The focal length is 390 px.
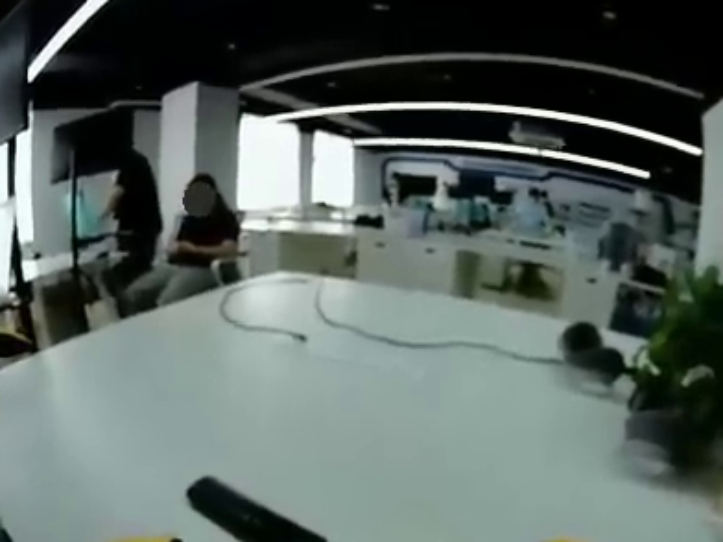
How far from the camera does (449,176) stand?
226.52 inches

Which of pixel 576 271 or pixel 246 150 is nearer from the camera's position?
pixel 576 271

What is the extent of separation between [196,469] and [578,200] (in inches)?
244.86

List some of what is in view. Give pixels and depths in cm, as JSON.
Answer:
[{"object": "remote control", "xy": [253, 524], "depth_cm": 27.5}]

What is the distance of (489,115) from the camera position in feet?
17.698

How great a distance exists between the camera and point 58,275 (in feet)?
5.481

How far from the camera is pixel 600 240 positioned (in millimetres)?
2883

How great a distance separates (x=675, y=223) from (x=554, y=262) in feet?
12.909

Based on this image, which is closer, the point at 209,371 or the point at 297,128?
the point at 209,371

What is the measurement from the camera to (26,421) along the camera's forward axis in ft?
1.265

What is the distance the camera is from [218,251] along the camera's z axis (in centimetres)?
220.3

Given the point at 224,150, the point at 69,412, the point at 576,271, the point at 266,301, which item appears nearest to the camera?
the point at 69,412

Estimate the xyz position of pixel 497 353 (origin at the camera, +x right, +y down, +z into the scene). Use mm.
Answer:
(276, 158, 744)

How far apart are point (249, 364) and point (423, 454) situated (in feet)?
1.153

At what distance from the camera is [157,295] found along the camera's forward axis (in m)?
1.988

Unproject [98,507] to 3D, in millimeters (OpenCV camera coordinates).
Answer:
(-267, 220, 270)

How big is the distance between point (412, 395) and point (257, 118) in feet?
16.791

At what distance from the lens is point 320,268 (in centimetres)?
344.2
